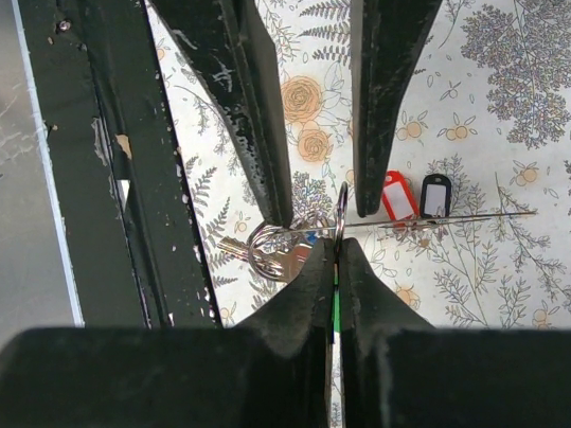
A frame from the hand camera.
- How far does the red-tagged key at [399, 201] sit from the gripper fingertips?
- 216 mm
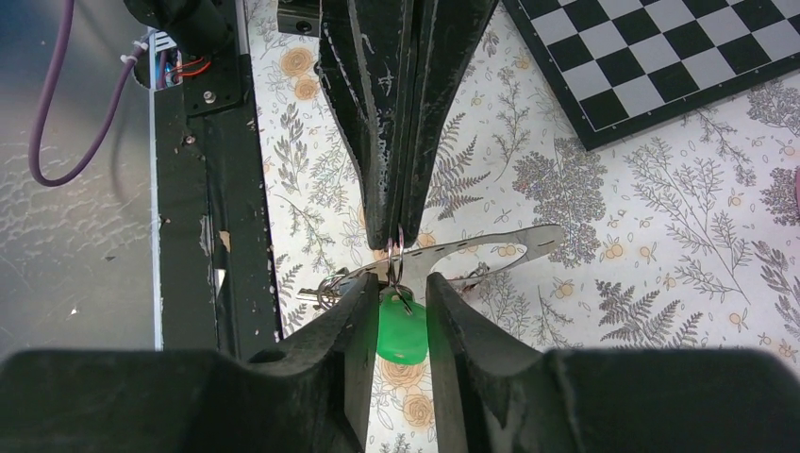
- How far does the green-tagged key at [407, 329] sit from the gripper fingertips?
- 32 mm
